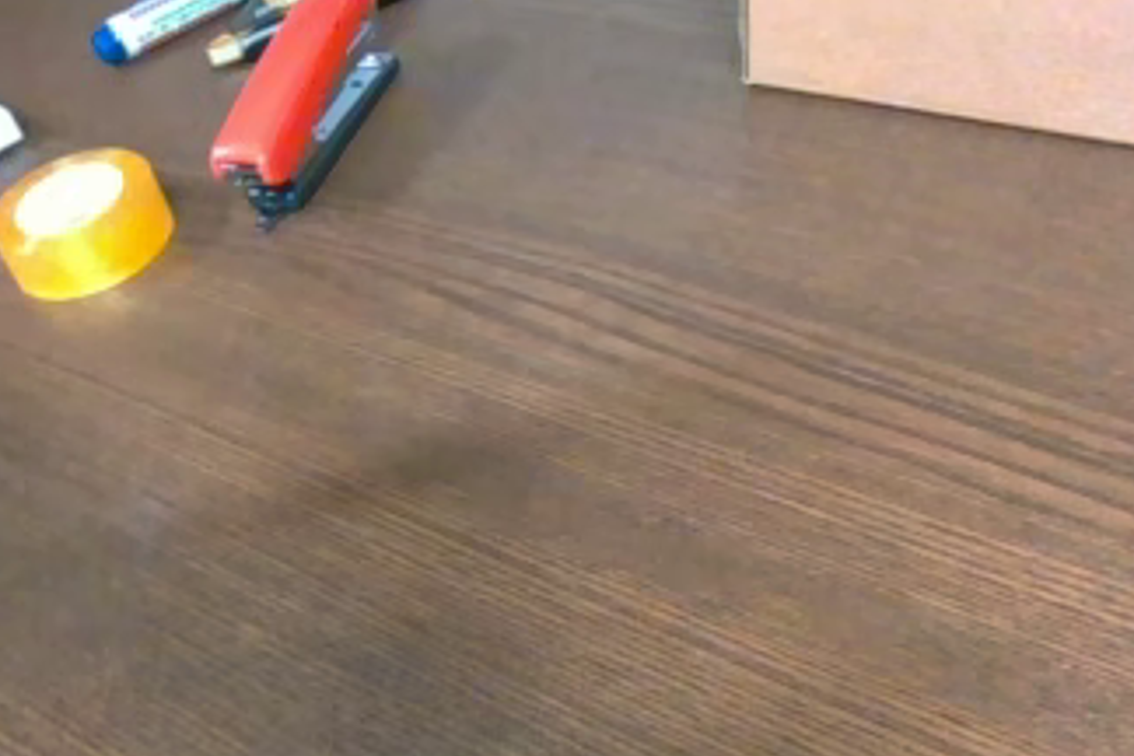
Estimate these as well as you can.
Edge to edge, the yellow tape roll spans 53 millimetres.
